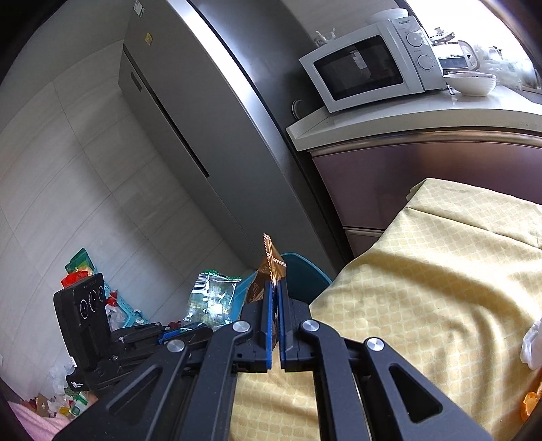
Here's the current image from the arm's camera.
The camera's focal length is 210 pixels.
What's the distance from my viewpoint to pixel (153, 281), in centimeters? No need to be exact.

123 centimeters

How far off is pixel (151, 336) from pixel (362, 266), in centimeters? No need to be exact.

26 centimeters

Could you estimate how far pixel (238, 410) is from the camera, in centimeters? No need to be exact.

16 centimeters

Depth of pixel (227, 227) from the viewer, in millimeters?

1279 millimeters

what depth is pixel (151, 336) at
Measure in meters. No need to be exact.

0.18 meters

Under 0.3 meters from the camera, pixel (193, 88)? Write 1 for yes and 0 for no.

0

